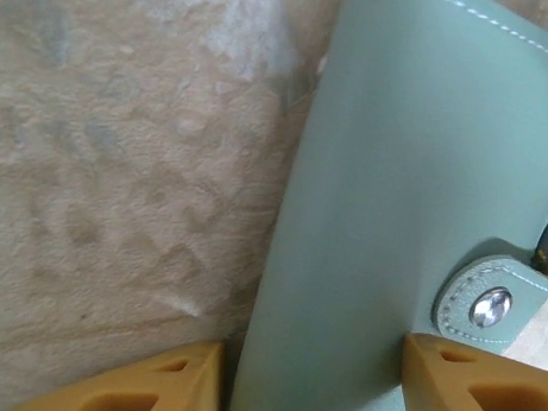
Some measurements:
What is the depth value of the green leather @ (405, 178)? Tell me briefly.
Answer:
The green leather @ (405, 178) sits 7.5 cm from the camera.
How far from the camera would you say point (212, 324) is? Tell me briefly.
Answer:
The range from the camera to point (212, 324) is 9.0 cm.
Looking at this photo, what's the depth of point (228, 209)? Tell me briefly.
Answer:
Point (228, 209) appears at a camera distance of 8.2 cm.
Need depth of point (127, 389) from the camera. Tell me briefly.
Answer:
The estimated depth of point (127, 389) from the camera is 7.5 cm.
